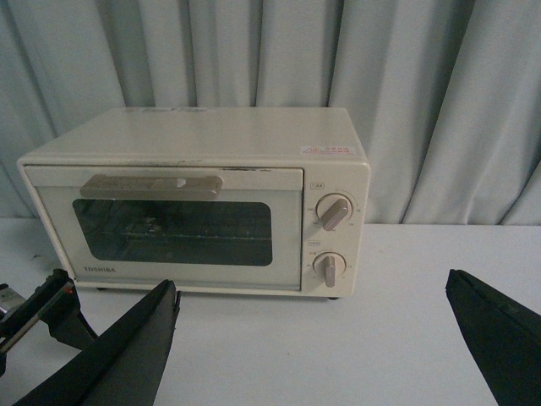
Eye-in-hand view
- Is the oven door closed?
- Yes, it's closed.
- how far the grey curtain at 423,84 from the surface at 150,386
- About 504 millimetres apart.
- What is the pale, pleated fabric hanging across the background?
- It is a curtain.
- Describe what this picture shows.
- A cream toaster oven with two knobs sits on a white surface in front of a pale grey curtain, with dark gripper fingers at the bottom edges of the view.
